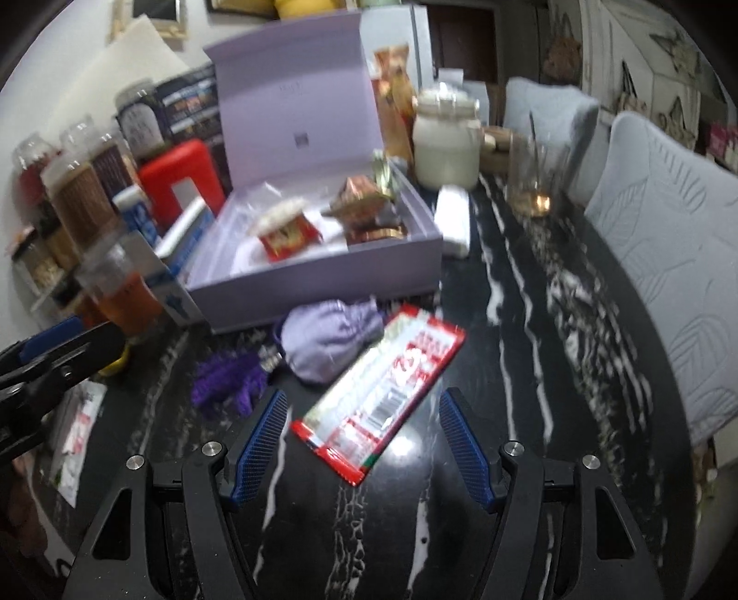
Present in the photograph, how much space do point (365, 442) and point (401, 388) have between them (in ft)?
0.143

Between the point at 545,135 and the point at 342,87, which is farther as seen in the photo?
the point at 545,135

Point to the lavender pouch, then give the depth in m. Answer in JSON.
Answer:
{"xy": [327, 339], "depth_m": 0.193}

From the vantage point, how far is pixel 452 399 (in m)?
0.112

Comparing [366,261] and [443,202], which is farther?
[443,202]

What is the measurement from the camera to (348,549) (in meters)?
0.125

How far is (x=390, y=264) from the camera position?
22.6cm

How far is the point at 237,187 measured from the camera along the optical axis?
13.82 inches

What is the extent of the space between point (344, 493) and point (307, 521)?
0.031 metres

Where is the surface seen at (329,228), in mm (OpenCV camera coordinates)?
(-41, -106, 337)

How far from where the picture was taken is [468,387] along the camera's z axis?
18.7 centimetres

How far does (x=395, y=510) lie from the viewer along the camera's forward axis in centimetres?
14.0

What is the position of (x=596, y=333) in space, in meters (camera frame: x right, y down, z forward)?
(0.215, 0.017, 0.196)

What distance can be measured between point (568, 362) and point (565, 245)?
179mm

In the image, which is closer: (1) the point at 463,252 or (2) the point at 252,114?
(1) the point at 463,252

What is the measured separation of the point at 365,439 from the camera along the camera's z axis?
0.535ft

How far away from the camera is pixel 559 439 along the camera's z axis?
14.8 centimetres

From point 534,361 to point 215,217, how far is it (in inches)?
15.14
